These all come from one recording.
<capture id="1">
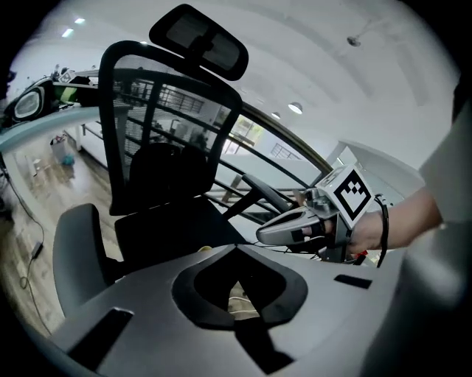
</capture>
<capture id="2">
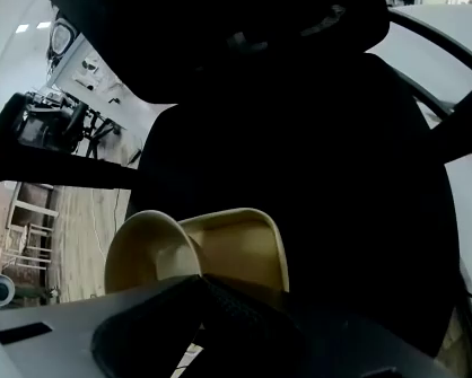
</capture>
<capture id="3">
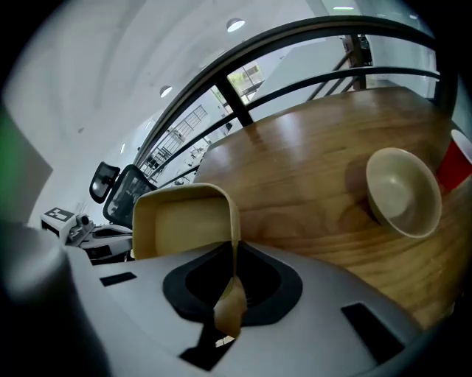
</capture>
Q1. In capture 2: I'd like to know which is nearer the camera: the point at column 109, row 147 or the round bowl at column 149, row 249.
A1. the round bowl at column 149, row 249

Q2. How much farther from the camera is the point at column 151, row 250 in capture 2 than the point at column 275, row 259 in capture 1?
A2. 7 centimeters

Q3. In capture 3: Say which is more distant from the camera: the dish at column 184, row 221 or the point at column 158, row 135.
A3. the point at column 158, row 135

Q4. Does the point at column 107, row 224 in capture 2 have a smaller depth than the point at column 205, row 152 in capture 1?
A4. no

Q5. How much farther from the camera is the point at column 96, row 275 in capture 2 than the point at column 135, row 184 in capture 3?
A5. 30 centimeters

